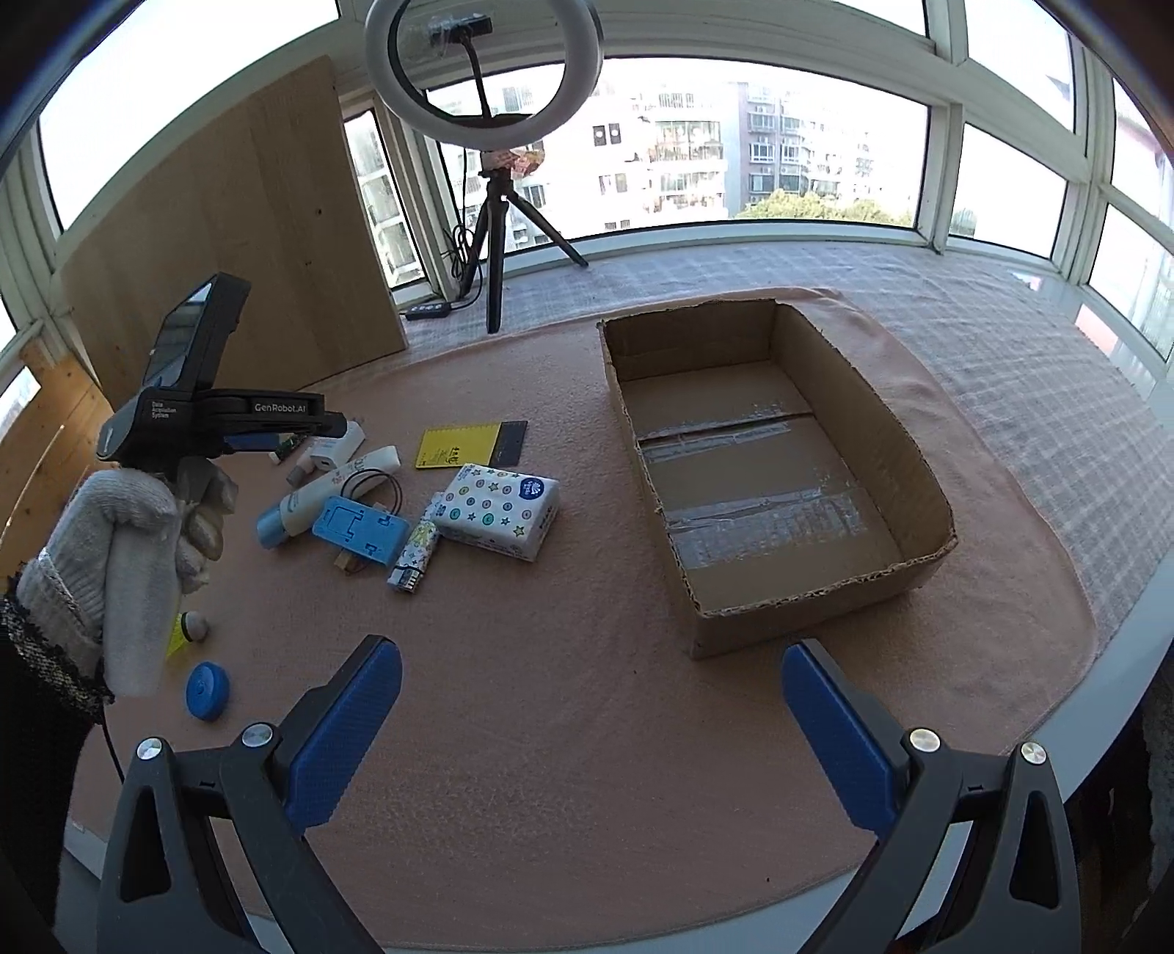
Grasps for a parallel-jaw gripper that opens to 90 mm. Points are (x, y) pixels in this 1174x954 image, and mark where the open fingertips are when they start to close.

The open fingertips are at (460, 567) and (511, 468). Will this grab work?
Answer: Yes

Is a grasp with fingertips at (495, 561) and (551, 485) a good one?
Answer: Yes

